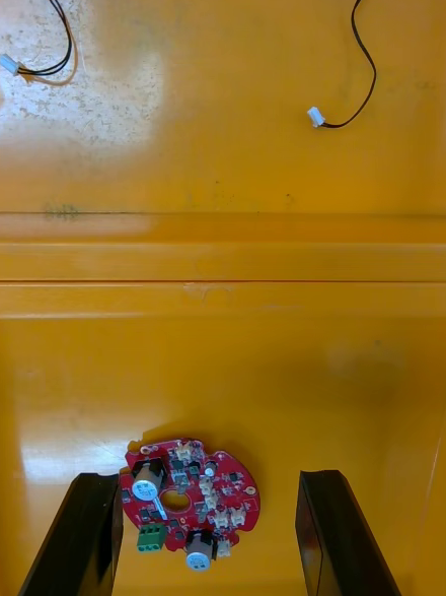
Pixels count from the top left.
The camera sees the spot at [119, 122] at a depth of 19 cm.
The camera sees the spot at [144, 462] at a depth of 24 cm.
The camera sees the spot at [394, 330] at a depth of 24 cm.
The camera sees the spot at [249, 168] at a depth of 20 cm.
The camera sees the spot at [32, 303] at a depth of 15 cm.
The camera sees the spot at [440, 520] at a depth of 27 cm.
